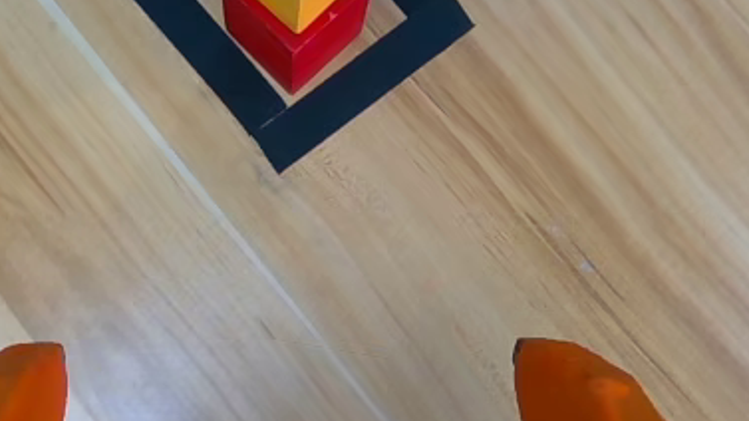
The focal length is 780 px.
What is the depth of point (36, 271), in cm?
31.5
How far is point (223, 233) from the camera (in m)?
0.315
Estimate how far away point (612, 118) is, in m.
0.315
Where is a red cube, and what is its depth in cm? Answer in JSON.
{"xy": [293, 58], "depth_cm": 29.2}
